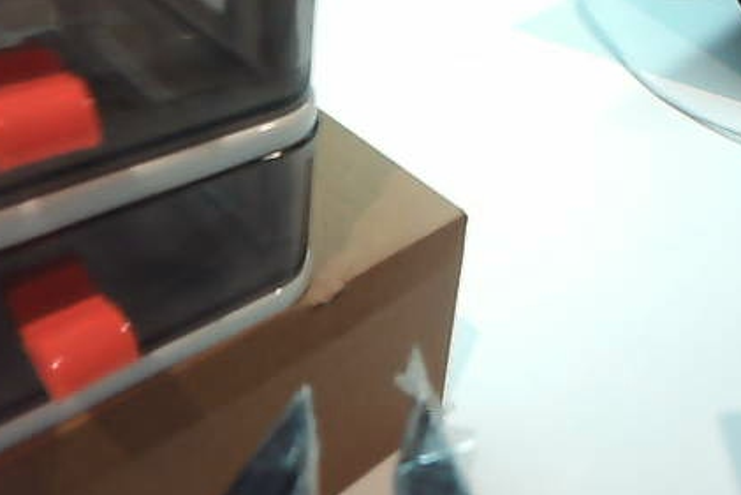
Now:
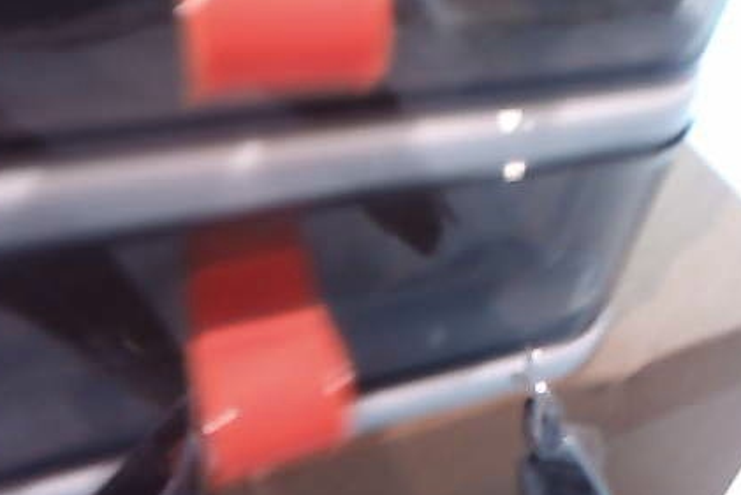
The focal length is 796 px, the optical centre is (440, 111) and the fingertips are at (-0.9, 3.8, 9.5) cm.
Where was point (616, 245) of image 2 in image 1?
[297, 216]
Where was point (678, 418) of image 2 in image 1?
[380, 320]
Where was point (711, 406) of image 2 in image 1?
[401, 307]
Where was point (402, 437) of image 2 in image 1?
[184, 370]
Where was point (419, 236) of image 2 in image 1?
[166, 242]
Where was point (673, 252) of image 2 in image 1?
[355, 217]
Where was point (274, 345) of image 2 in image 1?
[82, 311]
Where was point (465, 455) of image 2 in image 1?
[232, 375]
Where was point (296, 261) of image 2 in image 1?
[83, 270]
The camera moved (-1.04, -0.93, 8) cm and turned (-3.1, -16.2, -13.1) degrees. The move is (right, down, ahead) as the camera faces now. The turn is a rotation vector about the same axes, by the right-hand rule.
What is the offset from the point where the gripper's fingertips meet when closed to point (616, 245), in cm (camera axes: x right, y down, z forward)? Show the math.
Match in image 1: (297, 216)
Lens distortion: small
Without the rotation = (297, 216) rotated by (3.1, 16.2, 13.1) degrees = (507, 162)
Shift in x = 507 - 616 = -109 px
Pixels from centre = 507 - 440 = 67 px
Depth = (focal length × move right - pixels from centre × move ahead) / shift = (796 × (-1.04) - 67 × 8) / (-109) = (-827.84 - 536) / (-109) = -1363.84 / (-109) = 12.5 cm
Right of the camera = (x - centre x) × depth / focal length = (616 - 440) × 12.5 / 796 = 2.8 cm
Down from the camera = (y - centre y) × depth / focal length = (245 - 111) × 12.5 / 796 = 2.1 cm
Offset = (right, down, depth) - fingertips = (2.8, 2.1, 12.5) - (-0.9, 3.8, 9.5) = (3.7, -1.7, 3.0) cm
Between the fingers? no
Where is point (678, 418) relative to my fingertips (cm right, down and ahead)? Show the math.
Match in image 1: (380, 320)
Lens distortion: small
Without the rotation = (380, 320) rotated by (3.1, 16.2, 13.1) degrees = (563, 283)
Shift in y = 283 - 418 = -135 px
Pixels from centre = 283 - 111 = 172 px
Depth = (focal length × move down - pixels from centre × move ahead) / shift = (796 × (-0.93) - 172 × 8) / (-135) = (-740.28 - 1376) / (-135) = -2116.28 / (-135) = 15.7 cm
Right of the camera = (x - centre x) × depth / focal length = (678 - 440) × 15.7 / 796 = 4.7 cm
Down from the camera = (y - centre y) × depth / focal length = (418 - 111) × 15.7 / 796 = 6.1 cm
Offset = (right, down, depth) - fingertips = (4.7, 6.1, 15.7) - (-0.9, 3.8, 9.5) = (5.6, 2.3, 6.2) cm
Between the fingers? no
